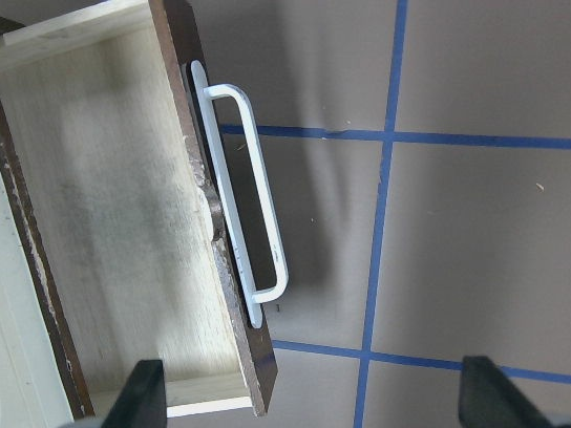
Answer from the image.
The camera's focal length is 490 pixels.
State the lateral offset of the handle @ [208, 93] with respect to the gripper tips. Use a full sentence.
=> The left-right offset of the handle @ [208, 93] with respect to the end effector is 6.5 centimeters to the left.
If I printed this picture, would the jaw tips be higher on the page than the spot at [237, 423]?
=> Yes.
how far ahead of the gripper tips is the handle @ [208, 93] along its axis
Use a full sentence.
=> In the pointing direction, the distance still to close between the jaws and the handle @ [208, 93] is 22.0 centimeters.
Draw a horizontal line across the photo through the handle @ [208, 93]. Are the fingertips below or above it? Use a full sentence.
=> The fingertips appear below the handle @ [208, 93] in the photo.
